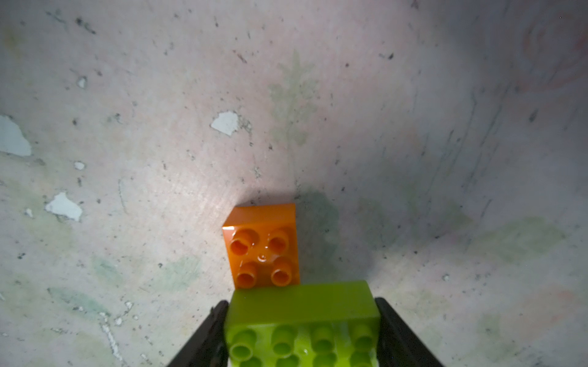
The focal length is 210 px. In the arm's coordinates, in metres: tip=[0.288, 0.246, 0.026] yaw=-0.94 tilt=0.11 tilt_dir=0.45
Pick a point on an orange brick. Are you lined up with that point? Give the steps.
Orange brick: at (262, 251)
Where the gripper would land: (297, 306)
Error right in the picture ≈ -0.014 m
Error up in the picture ≈ 0.031 m
Picture right, in the arm's axes = (cos(yaw), sin(yaw)) = (cos(-0.94), sin(-0.94)) = (0.590, -0.808)
Picture up, in the arm's axes = (-sin(yaw), cos(yaw)) = (0.808, 0.590)
Move = error right * picture right + error up * picture up = -0.014 * (0.590, -0.808) + 0.031 * (0.808, 0.590) = (0.017, 0.030) m
Target = tip + move = (0.288, 0.246) + (0.017, 0.030) = (0.305, 0.276) m
Length of the move = sqrt(0.017^2 + 0.030^2) = 0.034 m
Lined up (within 0.02 m)? 0.034 >= 0.02, so no
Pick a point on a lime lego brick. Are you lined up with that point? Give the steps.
Lime lego brick: at (302, 317)
Where the gripper would land: (297, 306)
Error right in the picture ≈ 0.001 m
Error up in the picture ≈ 0.015 m (measured parallel to the ground, though from here the point appears below the landing spot)
Picture right, in the arm's axes = (cos(yaw), sin(yaw)) = (cos(-0.94), sin(-0.94)) = (0.590, -0.808)
Picture up, in the arm's axes = (-sin(yaw), cos(yaw)) = (0.808, 0.590)
Move = error right * picture right + error up * picture up = 0.001 * (0.590, -0.808) + 0.015 * (0.808, 0.590) = (0.013, 0.008) m
Target = tip + move = (0.288, 0.246) + (0.013, 0.008) = (0.301, 0.254) m
Length of the move = sqrt(0.013^2 + 0.008^2) = 0.015 m
Lined up (within 0.02 m)? 0.015 < 0.02, so yes
